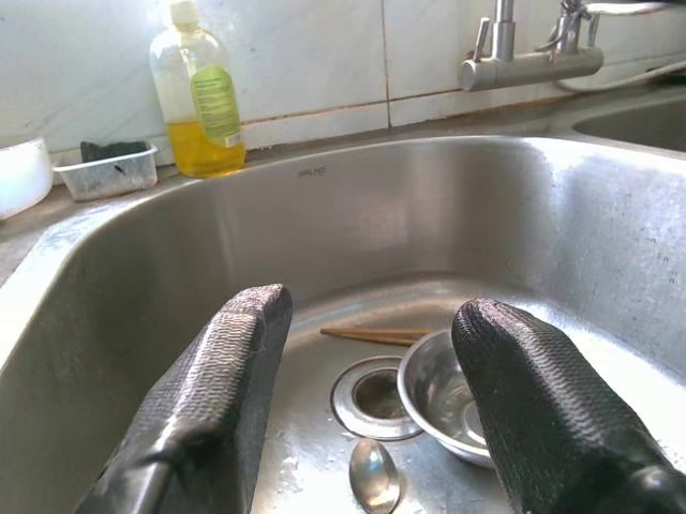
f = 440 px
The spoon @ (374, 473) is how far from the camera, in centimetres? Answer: 31.5 centimetres
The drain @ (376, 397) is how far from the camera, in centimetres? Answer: 41.1 centimetres
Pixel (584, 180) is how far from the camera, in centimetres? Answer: 39.1 centimetres
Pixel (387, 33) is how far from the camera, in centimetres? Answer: 48.3 centimetres
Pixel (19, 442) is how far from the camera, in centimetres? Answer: 16.7 centimetres
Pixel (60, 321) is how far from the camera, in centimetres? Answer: 23.1 centimetres
